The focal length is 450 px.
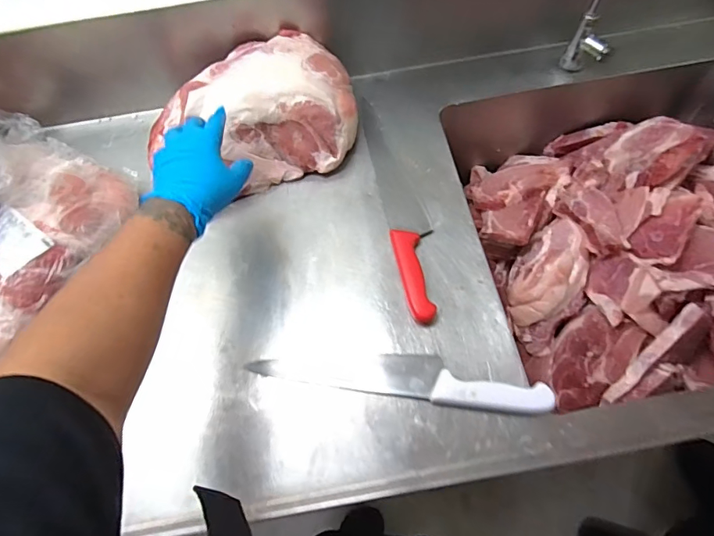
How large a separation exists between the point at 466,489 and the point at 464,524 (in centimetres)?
8.8

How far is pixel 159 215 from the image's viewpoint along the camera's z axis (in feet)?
1.43

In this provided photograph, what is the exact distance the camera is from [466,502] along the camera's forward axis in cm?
127.0

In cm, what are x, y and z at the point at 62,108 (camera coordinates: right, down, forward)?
(-53.7, -29.0, 82.2)

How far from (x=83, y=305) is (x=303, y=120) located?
0.42 metres

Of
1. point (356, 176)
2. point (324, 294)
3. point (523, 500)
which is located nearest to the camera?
point (324, 294)

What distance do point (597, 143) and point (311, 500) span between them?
31.22 inches

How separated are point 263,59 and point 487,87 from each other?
383 mm

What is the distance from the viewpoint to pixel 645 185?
802 mm

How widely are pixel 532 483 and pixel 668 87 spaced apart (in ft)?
3.40

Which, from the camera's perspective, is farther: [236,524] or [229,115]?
[229,115]

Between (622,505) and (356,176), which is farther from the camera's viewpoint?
(622,505)

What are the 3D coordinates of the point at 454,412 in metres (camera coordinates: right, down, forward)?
(0.115, 0.171, 0.533)

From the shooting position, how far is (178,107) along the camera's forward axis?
0.67 meters

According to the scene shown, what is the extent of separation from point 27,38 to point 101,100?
0.452 feet

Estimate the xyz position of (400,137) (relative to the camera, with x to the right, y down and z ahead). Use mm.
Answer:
(72, -215, 745)

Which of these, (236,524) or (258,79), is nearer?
(236,524)

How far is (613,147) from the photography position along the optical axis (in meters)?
0.82

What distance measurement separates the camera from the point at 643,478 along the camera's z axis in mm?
1265

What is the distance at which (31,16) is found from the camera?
27.32 inches

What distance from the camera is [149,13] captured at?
725 millimetres

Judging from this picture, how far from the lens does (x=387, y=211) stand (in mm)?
676

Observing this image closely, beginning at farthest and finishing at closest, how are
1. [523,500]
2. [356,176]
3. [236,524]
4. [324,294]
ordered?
[523,500], [356,176], [324,294], [236,524]
